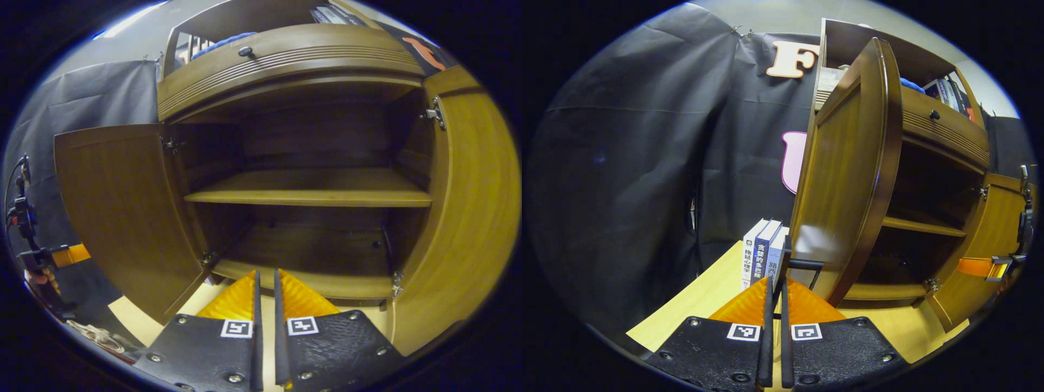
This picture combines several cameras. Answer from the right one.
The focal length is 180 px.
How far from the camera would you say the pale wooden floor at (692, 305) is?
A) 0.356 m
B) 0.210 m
A
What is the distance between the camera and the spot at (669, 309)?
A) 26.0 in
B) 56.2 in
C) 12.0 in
C
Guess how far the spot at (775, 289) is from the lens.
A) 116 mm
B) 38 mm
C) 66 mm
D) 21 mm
A
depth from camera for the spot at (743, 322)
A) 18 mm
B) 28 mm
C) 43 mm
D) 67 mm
D
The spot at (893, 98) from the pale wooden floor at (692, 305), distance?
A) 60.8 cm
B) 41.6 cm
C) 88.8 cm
A
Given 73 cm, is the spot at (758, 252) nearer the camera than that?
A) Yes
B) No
A
